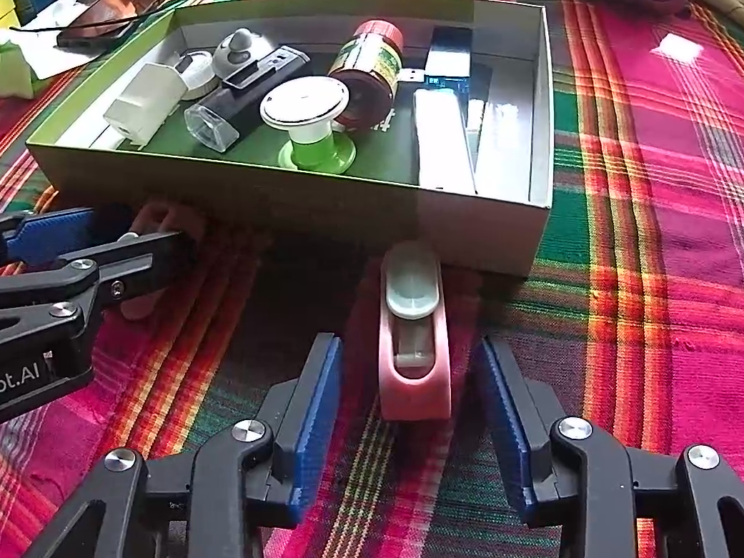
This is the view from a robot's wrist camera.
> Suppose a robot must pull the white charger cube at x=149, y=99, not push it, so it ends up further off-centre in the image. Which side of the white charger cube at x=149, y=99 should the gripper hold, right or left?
Left.
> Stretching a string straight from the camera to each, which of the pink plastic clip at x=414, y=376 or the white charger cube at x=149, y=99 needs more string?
The white charger cube.
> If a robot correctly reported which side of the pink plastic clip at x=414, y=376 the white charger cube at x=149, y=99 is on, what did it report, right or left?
Left.
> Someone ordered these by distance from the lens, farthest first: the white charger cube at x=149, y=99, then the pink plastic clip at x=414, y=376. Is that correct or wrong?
Correct.
